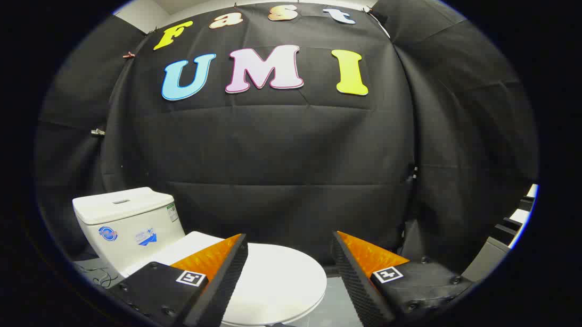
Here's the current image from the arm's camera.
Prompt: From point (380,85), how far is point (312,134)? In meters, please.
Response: approximately 0.480 meters

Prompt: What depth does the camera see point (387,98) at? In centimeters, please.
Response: approximately 71.7 centimeters

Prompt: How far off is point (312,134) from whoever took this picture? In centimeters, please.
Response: approximately 71.8 centimeters

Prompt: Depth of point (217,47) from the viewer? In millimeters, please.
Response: approximately 695 millimeters

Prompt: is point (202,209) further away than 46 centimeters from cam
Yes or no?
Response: yes

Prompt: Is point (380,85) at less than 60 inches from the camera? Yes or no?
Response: yes

